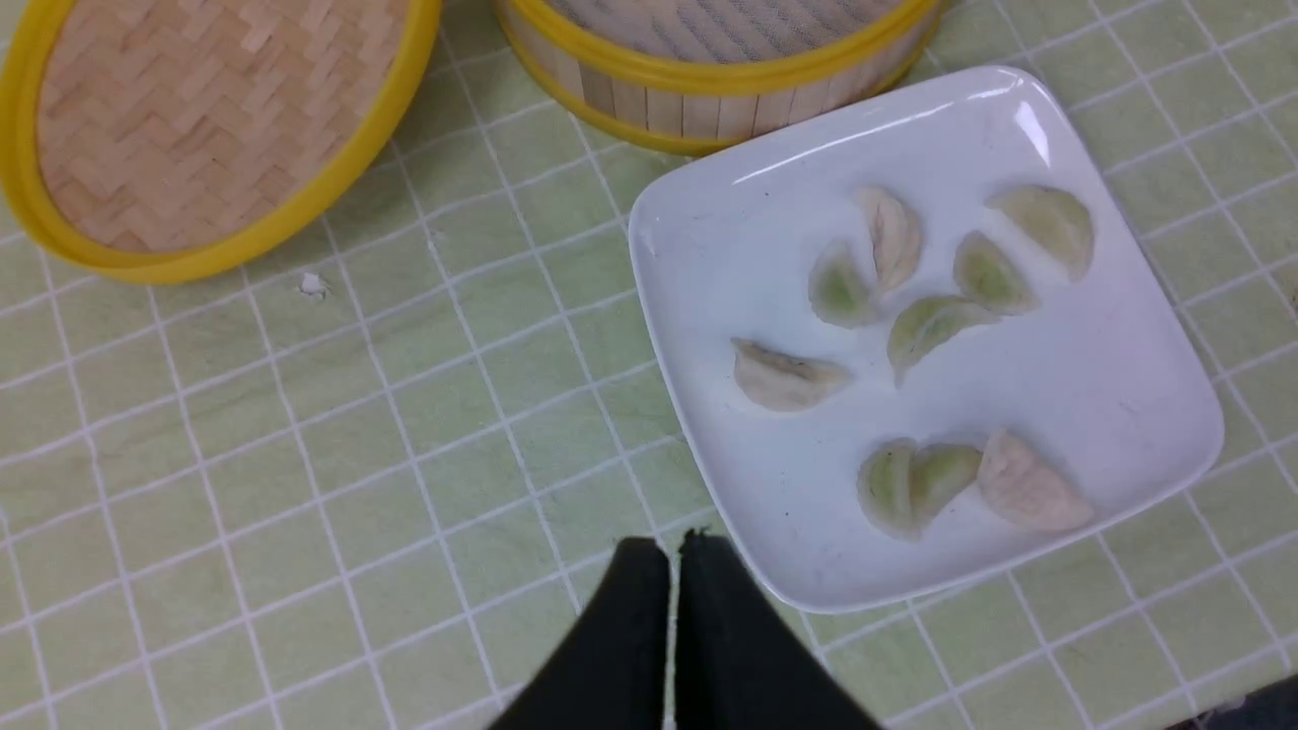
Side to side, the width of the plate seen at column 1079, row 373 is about 24 centimeters.
